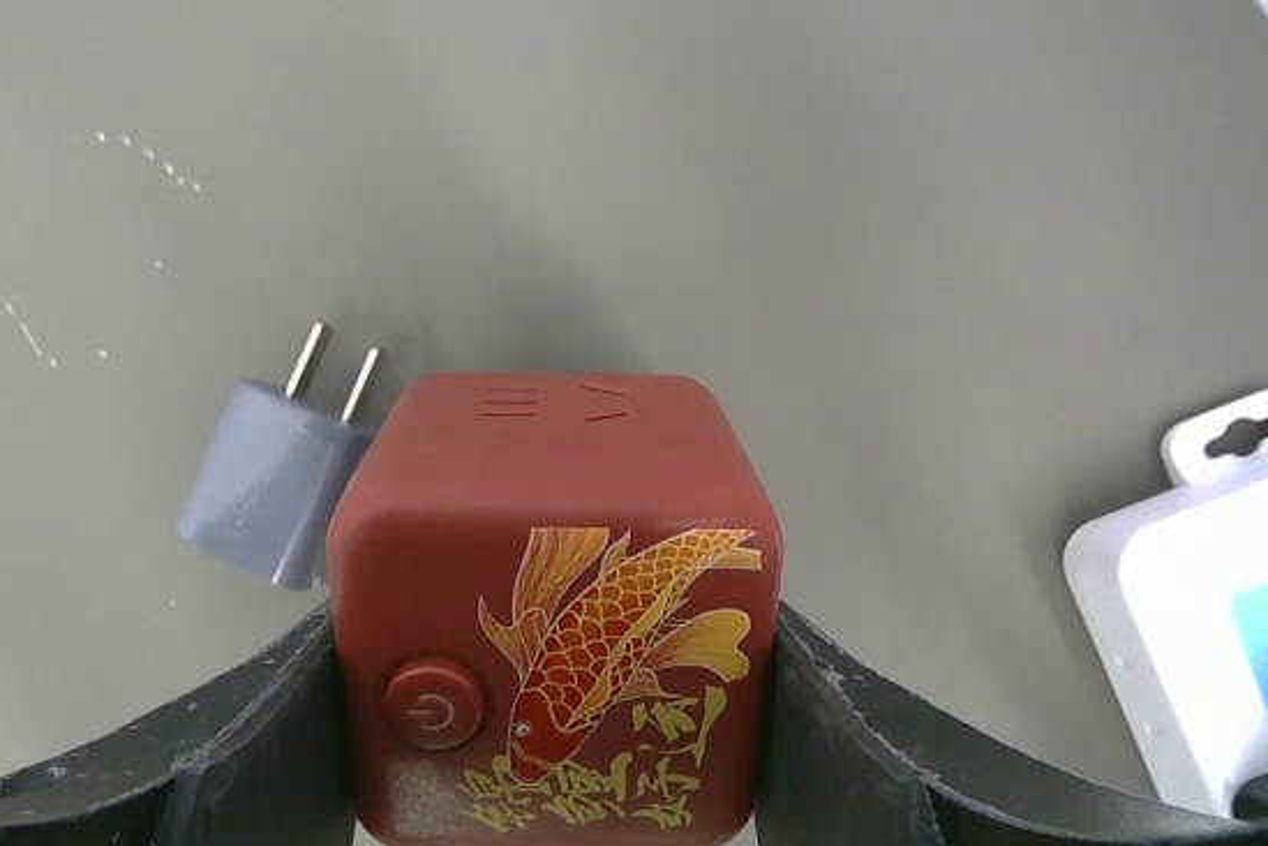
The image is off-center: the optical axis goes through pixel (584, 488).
What are the coordinates, in m, of the plug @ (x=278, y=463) in a camera-centered frame with axes x forward, y left, z up?

(0.167, 0.056, 0.005)

Suppose the camera sits at the origin with axes x forward, y left, z up. Where, in m, is the orange adapter?

(0.106, 0.003, -0.007)

how far is the button from the camera along each axis (x forward, y left, z up)? give three numbers in m.

(0.110, 0.018, -0.025)

